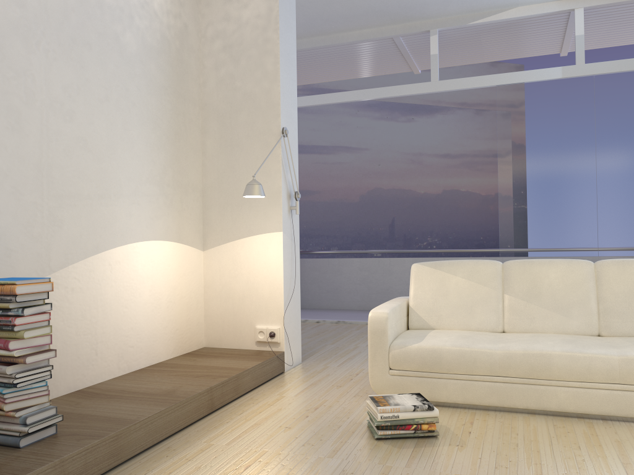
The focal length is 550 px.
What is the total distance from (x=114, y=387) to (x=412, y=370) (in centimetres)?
177

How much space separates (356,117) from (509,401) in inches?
355

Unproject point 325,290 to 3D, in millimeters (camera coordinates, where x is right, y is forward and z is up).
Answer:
(131, 8032, -774)

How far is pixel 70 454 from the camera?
2199 millimetres

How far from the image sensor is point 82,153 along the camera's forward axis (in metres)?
3.25

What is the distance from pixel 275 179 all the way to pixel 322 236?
22.7ft

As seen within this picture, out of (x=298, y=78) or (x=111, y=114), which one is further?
(x=298, y=78)

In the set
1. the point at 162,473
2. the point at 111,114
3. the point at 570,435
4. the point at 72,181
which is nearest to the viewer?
the point at 162,473

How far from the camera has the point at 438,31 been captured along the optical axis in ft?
21.5

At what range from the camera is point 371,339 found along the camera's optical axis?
11.2 feet

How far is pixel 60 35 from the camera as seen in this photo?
3114 millimetres

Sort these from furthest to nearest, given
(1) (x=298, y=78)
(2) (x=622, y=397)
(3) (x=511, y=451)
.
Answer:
(1) (x=298, y=78), (2) (x=622, y=397), (3) (x=511, y=451)

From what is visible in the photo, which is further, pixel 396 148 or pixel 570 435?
pixel 396 148

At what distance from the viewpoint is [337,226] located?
11.3 m

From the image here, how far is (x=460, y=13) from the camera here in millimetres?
6248

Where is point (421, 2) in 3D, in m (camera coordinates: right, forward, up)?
(1.13, 5.94, 2.54)

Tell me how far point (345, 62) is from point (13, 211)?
5649mm

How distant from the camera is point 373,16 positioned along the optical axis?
20.6 feet

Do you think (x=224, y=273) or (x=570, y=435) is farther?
(x=224, y=273)

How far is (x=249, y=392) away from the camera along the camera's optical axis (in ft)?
12.1

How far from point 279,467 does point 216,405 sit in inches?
37.2

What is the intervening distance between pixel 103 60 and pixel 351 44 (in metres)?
4.13

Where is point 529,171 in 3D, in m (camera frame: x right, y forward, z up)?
(2.35, 6.07, 0.74)
